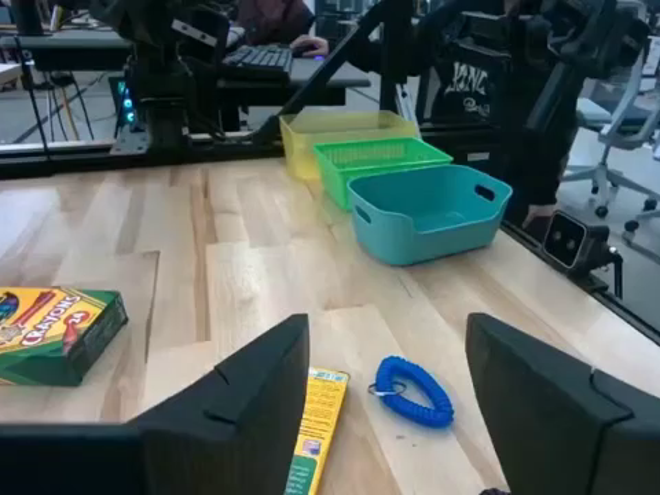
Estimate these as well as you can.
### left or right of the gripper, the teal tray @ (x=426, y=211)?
right

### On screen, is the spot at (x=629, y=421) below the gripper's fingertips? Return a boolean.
true

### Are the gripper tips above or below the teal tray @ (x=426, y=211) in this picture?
below

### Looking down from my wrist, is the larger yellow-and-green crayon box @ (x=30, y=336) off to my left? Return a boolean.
true

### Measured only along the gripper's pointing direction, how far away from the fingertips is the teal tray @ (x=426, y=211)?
around 15.5 inches

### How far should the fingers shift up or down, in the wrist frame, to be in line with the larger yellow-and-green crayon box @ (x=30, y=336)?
down: 3.7 inches

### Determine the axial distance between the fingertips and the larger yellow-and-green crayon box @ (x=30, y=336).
around 6.1 inches

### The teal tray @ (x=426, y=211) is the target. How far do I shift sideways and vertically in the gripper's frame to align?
right: 2.9 inches and down: 2.9 inches

